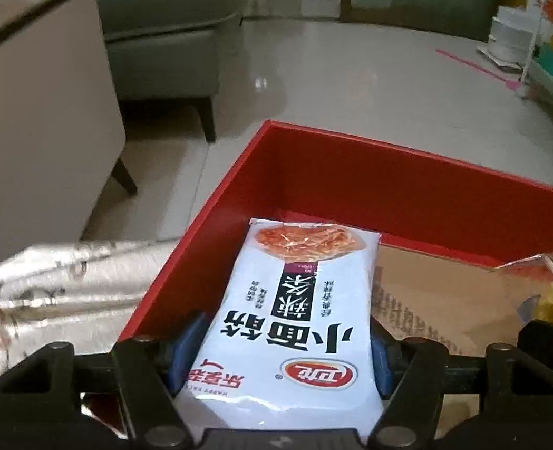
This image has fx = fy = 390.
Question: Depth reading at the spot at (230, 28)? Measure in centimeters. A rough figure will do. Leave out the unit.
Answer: 66

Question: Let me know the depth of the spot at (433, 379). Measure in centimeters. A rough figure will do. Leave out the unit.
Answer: 8

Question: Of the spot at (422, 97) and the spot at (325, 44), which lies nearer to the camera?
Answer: spot at (422, 97)

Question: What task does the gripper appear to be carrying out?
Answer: It seems to be picking up a packaged snack from a red box or placing it inside.

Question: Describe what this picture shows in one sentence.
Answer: A white packet with Chinese writing sits between black gripper fingers at a red-sided box, with a shiny pale floor and furniture in the background.

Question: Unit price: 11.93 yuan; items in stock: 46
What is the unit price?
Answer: 11.93 yuan

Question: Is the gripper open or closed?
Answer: Partly open, around the packet

